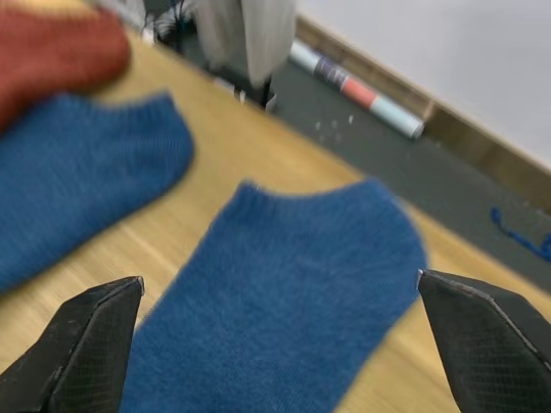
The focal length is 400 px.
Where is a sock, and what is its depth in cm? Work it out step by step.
Location: (294, 285)
Opposite edges: (168, 289), (335, 404)
Span in the image = sqrt((335 - 168)^2 + (404 - 289)^2) = 203 px
Actual span: about 8.6 cm
Depth = focal length * actual span / span in the image = 400 * 8.6 / 203 = 16.9 cm
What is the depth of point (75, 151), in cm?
21.3
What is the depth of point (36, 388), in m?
0.059
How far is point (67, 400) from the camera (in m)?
0.062
